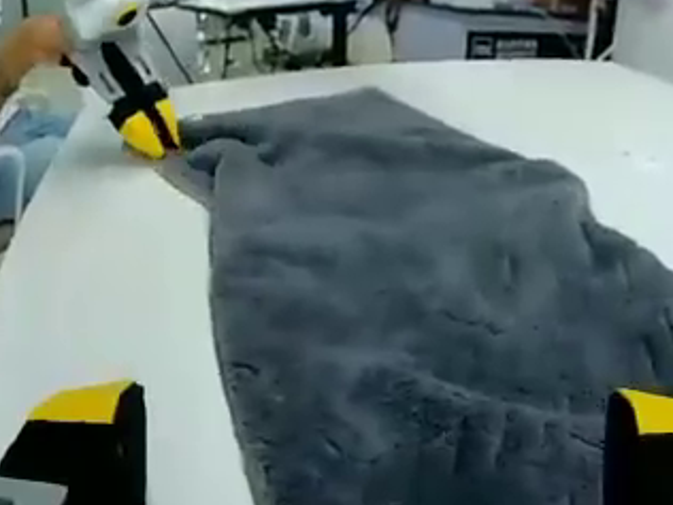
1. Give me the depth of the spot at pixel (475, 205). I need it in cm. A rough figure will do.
~31 centimetres.
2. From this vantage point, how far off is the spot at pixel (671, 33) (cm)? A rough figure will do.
~182 centimetres.
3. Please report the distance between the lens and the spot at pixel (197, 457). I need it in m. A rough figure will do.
~0.16 metres.
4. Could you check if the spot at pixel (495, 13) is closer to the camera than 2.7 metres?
Yes.
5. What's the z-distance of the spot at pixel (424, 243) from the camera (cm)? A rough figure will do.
~27 centimetres.
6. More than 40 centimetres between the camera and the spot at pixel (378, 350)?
No.
